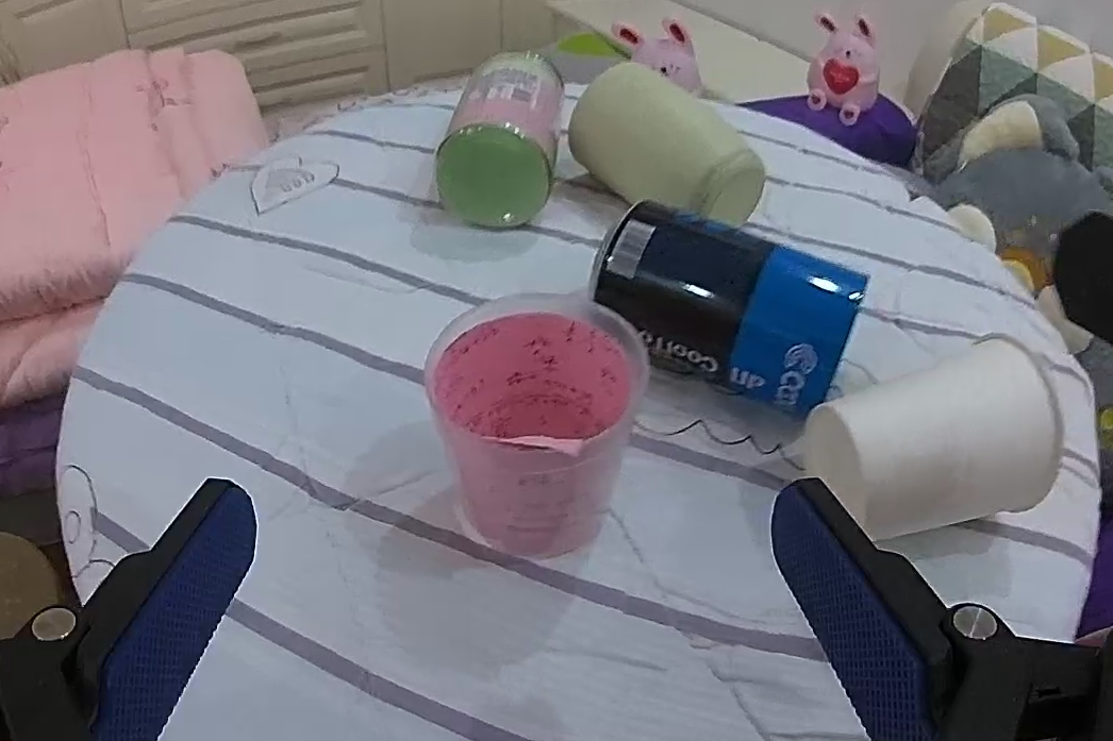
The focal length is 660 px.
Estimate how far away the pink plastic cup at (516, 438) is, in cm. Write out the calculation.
True size ~ 8.5 cm
Edge pixels: (485, 540), (561, 296)
Apparent size = sqrt((561 - 485)**2 + (540 - 296)**2) = 256 px
Distance from the camera = focal length * true size / apparent size = 660 * 8.5 / 256 = 21.9 cm
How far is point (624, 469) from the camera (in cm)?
24.1
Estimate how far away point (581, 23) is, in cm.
159.0
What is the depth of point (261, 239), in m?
0.358
